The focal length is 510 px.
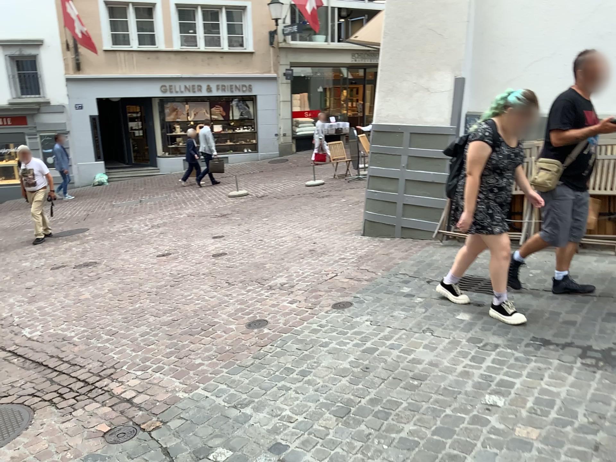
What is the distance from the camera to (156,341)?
394 cm

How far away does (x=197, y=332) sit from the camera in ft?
13.2

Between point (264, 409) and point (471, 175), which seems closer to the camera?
point (264, 409)

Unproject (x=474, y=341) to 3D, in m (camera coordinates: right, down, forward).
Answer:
(1.10, 0.71, 3.31)

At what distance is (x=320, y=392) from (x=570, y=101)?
2.44m

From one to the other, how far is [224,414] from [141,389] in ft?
2.28

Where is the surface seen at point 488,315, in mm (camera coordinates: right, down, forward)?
(1349, 610, 3723)

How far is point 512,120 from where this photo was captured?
3.18 meters

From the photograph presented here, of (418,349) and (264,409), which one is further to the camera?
(418,349)

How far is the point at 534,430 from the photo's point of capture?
2330mm

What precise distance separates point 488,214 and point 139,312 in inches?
122

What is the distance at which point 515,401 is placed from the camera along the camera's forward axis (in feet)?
8.45

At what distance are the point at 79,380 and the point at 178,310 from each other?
1.24 metres

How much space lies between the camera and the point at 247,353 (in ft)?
11.6

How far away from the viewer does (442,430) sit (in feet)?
7.89

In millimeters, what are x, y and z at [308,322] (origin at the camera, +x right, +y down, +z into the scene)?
(40, 704, 3955)

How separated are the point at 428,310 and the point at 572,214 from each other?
4.00 ft

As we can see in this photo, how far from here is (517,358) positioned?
3.03 m

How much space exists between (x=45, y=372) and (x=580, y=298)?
396 cm

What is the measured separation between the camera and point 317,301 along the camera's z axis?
4.41m
